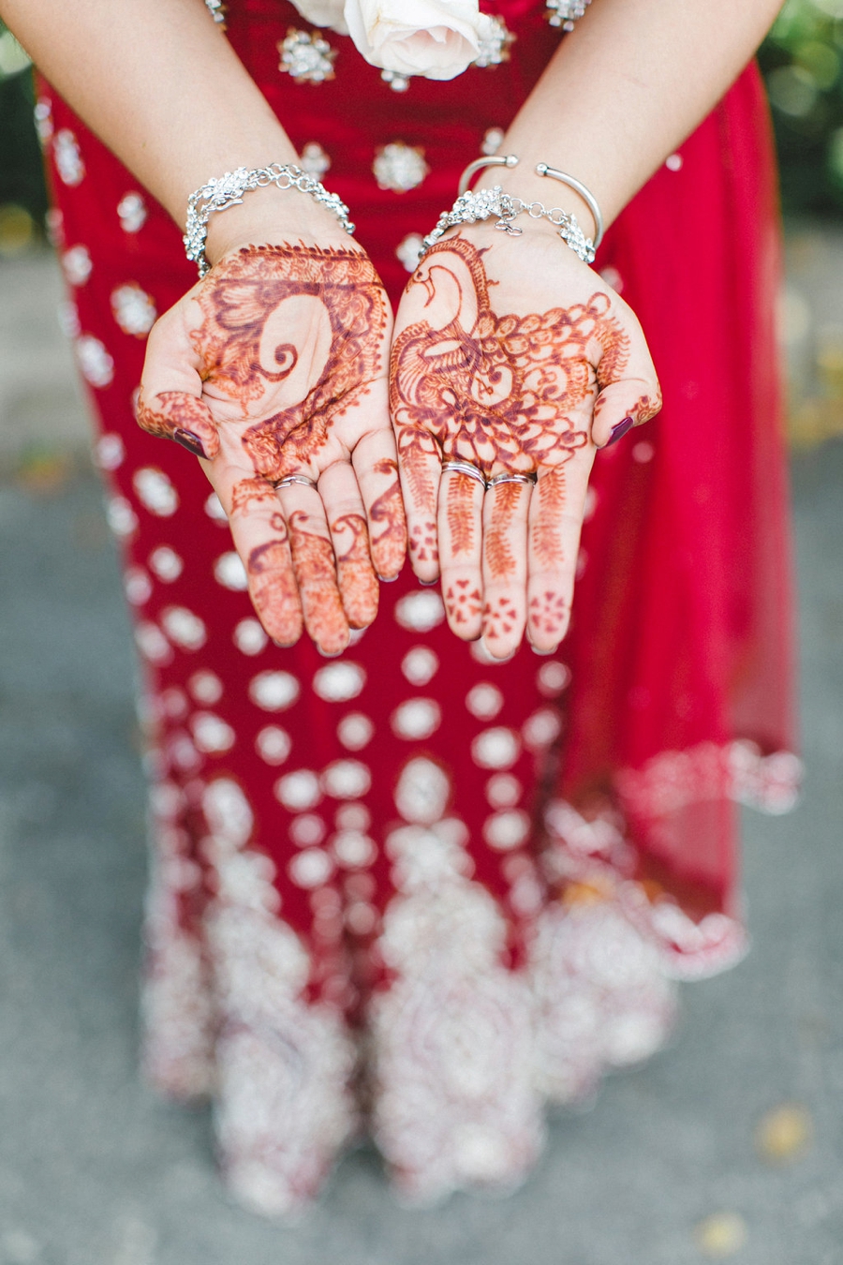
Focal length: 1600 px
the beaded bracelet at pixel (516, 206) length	6 centimetres
